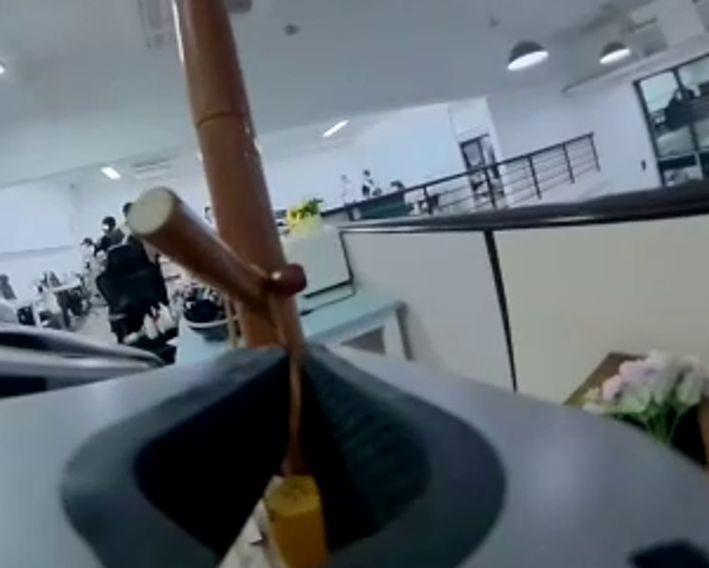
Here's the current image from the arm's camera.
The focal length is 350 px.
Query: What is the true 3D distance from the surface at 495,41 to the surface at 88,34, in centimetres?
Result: Taking depth into account, the surface at 495,41 and the surface at 88,34 are 578.7 cm apart.
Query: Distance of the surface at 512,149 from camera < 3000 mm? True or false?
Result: False.
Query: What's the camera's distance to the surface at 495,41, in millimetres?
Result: The range from the camera to the surface at 495,41 is 4677 mm.
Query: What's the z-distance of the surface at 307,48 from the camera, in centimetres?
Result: The estimated depth of the surface at 307,48 from the camera is 350.4 cm.
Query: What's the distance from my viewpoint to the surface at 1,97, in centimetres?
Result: The distance from the camera to the surface at 1,97 is 241.4 cm.
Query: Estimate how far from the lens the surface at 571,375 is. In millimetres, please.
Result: The range from the camera to the surface at 571,375 is 837 mm.
